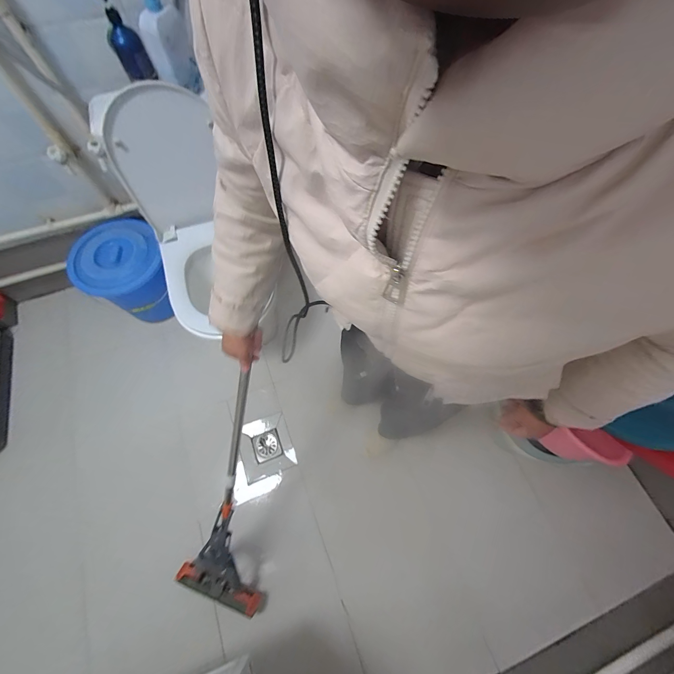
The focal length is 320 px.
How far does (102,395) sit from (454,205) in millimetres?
1954

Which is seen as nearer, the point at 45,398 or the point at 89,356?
the point at 45,398

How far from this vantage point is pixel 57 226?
118.6 centimetres

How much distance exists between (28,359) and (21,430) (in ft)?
0.973

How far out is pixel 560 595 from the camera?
1.039 meters

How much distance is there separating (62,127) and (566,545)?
83.53 inches

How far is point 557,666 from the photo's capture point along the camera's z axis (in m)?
0.860

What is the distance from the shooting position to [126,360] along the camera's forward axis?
1.711 m

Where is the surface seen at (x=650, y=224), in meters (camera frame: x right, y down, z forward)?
(0.131, -0.047, 0.132)

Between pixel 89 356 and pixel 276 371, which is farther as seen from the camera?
pixel 89 356

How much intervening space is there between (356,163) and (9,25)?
1124 mm

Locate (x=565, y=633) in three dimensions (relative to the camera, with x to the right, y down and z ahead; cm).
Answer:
(69.0, 89.3, 95.7)

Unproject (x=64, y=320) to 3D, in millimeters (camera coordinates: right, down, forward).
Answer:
(-1253, -75, 1458)

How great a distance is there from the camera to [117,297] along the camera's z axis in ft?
3.714

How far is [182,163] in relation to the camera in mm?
991

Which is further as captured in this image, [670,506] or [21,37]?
[670,506]

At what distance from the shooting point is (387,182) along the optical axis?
16.0 cm

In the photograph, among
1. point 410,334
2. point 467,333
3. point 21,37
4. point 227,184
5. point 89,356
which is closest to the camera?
point 467,333

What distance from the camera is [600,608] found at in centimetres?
98.0

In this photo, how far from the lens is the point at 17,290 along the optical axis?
1313mm

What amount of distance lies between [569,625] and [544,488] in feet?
1.317

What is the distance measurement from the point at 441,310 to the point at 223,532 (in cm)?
90.5

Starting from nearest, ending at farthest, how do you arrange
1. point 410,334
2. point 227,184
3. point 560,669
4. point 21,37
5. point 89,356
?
point 410,334, point 227,184, point 21,37, point 560,669, point 89,356
